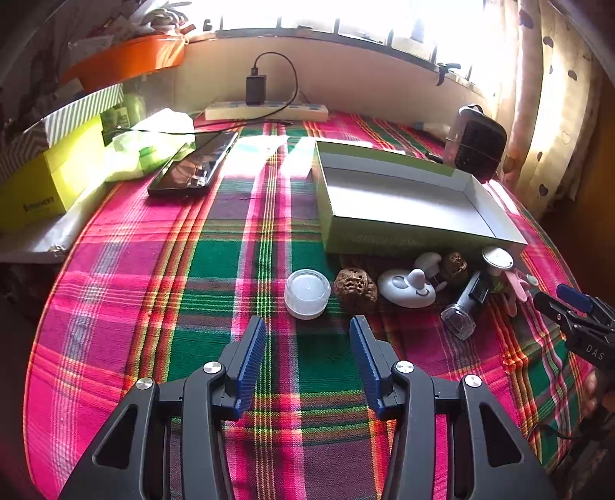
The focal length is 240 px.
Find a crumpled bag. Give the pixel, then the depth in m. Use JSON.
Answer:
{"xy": [150, 146], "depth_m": 0.218}

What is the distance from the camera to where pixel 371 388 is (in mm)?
75

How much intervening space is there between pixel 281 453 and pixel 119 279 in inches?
6.47

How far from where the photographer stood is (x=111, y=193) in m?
0.210

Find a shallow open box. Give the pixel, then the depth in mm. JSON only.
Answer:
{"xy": [384, 235], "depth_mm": 165}

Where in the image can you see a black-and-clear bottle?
(467, 308)

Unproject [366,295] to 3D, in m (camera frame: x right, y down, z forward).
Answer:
(0.035, 0.020, 0.137)

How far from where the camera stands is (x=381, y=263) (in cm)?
18.2

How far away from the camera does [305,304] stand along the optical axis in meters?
0.134

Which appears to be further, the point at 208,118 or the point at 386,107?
the point at 386,107

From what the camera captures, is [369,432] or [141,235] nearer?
[369,432]

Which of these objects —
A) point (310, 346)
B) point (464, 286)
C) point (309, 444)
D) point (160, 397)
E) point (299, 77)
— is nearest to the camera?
point (160, 397)

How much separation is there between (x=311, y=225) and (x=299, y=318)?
8.9 cm

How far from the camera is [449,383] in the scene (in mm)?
69

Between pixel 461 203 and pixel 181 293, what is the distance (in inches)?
13.44

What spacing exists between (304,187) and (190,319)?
0.563ft

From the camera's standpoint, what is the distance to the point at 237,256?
6.73 inches

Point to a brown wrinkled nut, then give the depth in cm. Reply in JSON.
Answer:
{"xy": [354, 289], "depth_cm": 13.6}

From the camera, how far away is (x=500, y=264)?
154 millimetres

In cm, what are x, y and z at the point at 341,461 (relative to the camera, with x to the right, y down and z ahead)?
(1.7, 10.3, 8.9)

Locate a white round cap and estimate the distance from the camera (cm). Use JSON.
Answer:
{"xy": [308, 294], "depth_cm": 13.6}

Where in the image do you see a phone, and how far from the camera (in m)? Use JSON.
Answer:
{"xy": [194, 165], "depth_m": 0.252}

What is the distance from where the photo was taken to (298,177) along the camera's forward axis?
0.253 meters
